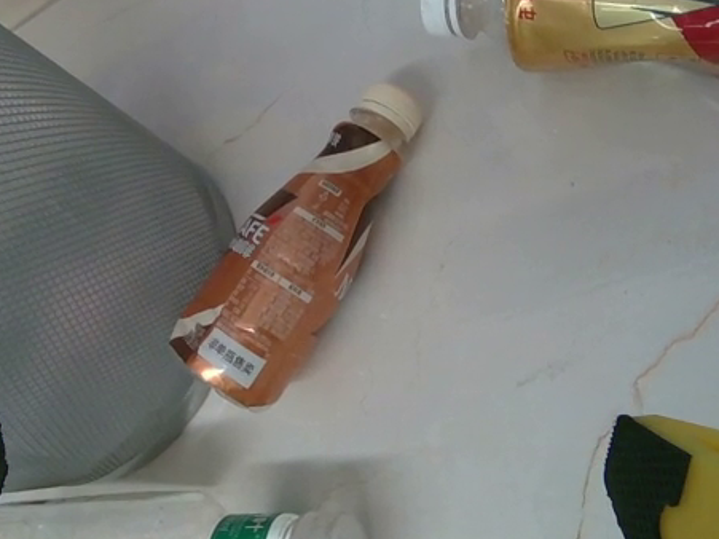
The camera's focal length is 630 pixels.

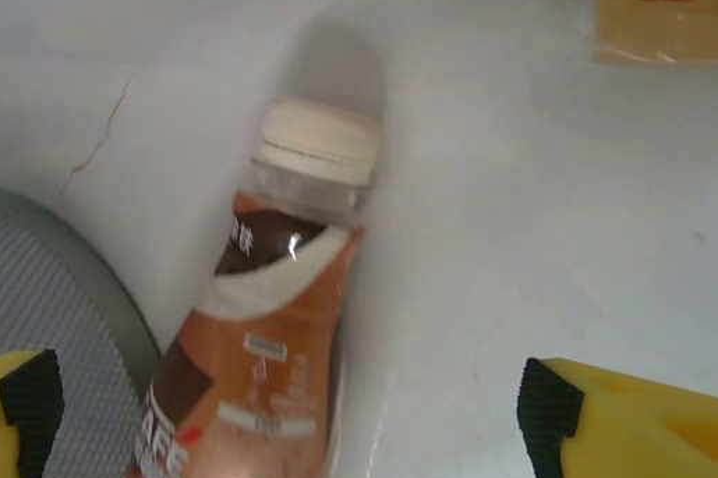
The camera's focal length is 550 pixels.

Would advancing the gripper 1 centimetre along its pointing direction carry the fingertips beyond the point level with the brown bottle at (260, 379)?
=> Nope.
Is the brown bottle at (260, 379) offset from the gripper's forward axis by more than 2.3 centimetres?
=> Yep.
